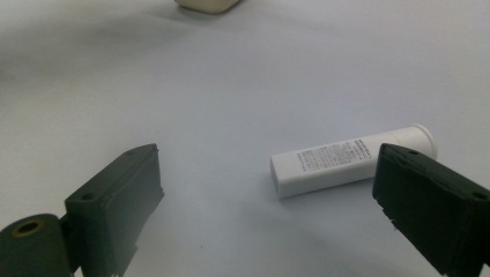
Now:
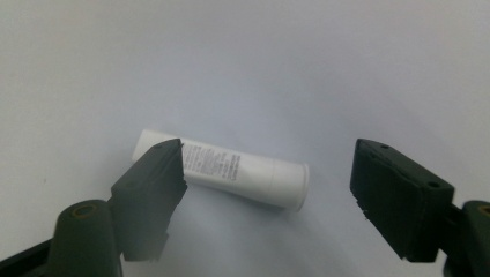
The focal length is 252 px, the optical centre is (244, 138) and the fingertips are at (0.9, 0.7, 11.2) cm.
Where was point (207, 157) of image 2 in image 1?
[336, 151]
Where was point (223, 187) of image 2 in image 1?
[364, 170]
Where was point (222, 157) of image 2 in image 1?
[348, 146]
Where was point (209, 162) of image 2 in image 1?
[341, 153]
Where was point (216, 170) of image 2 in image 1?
[351, 156]
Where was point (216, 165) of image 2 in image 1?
[348, 153]
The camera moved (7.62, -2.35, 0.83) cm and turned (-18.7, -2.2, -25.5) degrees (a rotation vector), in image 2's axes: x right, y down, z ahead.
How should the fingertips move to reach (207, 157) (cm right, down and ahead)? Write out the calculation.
Same point in image 1: (336, 151)
Lens distortion: small
Without the rotation = (336, 151) rotated by (18.7, 2.2, 25.5) degrees = (351, 112)
Disparity in x = 351 - 207 = 144 px
Pixels from centre = 351 - 244 = 107 px
Depth = (focal length * move right - pixels from centre * move ahead) / disparity = (252 * 7.62 - 107 * 0.83) / 144 = (1920.24 - 88.81) / 144 = 1831.43 / 144 = 12.7 cm
Right of the camera = (x - centre x) * depth / focal length = (207 - 244) * 12.7 / 252 = -1.9 cm
Down from the camera = (y - centre y) * depth / focal length = (157 - 138) * 12.7 / 252 = 1.0 cm
Offset = (right, down, depth) - fingertips = (-1.9, 1.0, 12.7) - (0.9, 0.7, 11.2) = (-2.8, 0.3, 1.5) cm
Between the fingers? maybe
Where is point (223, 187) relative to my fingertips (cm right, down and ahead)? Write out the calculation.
Same point in image 1: (364, 170)
Lens distortion: small
Without the rotation = (364, 170) rotated by (18.7, 2.2, 25.5) degrees = (366, 141)
Disparity in x = 366 - 223 = 143 px
Pixels from centre = 366 - 244 = 122 px
Depth = (focal length * move right - pixels from centre * move ahead) / disparity = (252 * 7.62 - 122 * 0.83) / 143 = (1920.24 - 101.26) / 143 = 1818.98 / 143 = 12.7 cm
Right of the camera = (x - centre x) * depth / focal length = (223 - 244) * 12.7 / 252 = -1.1 cm
Down from the camera = (y - centre y) * depth / focal length = (187 - 138) * 12.7 / 252 = 2.5 cm
Offset = (right, down, depth) - fingertips = (-1.1, 2.5, 12.7) - (0.9, 0.7, 11.2) = (-2.0, 1.8, 1.5) cm
Between the fingers? no
